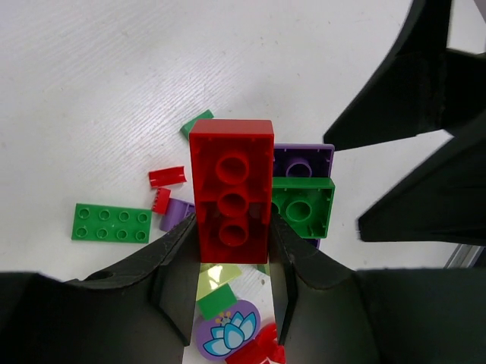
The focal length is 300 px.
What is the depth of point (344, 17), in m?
0.38
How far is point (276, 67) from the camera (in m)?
0.34
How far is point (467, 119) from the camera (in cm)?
17.2
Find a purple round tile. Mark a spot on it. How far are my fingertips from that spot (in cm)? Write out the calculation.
Where the fingertips would meet: pixel (233, 218), depth: about 14.9 cm
Purple round tile: pixel (222, 335), depth: about 26.5 cm
Forward = object depth - fingertip depth = 26.5 - 14.9 = 11.6 cm
Right of the fingertips: about -1.5 cm
Down from the fingertips: about 11.8 cm
Straight-line distance = sqrt(forward^2 + right^2 + down^2) = sqrt(11.6^2 + (-1.5)^2 + 11.8^2) = 16.6 cm
